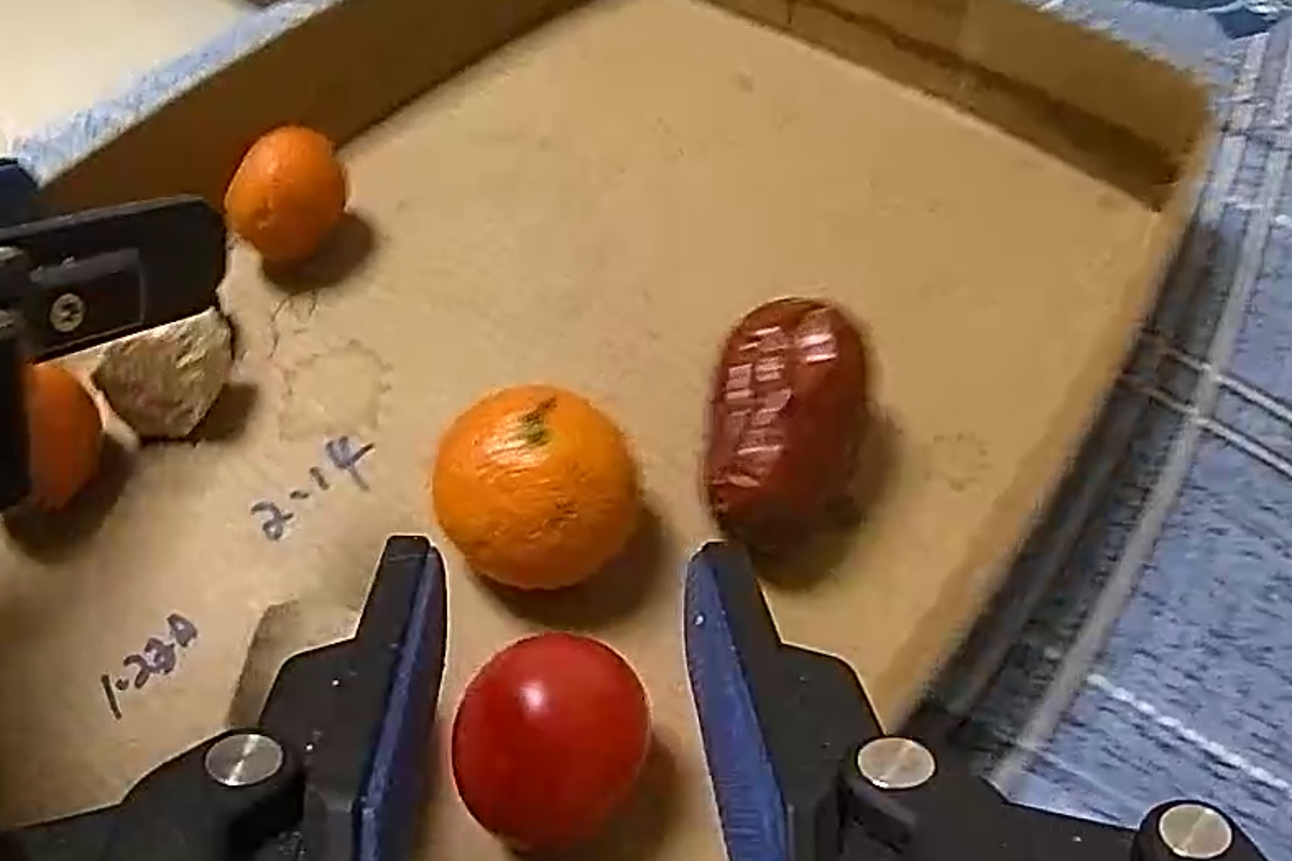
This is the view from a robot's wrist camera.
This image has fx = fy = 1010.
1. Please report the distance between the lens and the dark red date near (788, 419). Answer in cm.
About 16.5 cm from the camera.
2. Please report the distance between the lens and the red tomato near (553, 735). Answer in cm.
About 12.2 cm from the camera.
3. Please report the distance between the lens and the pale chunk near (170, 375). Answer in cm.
About 19.1 cm from the camera.
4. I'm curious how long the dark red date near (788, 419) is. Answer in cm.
Approximately 4.5 cm.
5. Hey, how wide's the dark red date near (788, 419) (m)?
The dark red date near (788, 419): about 0.029 m.
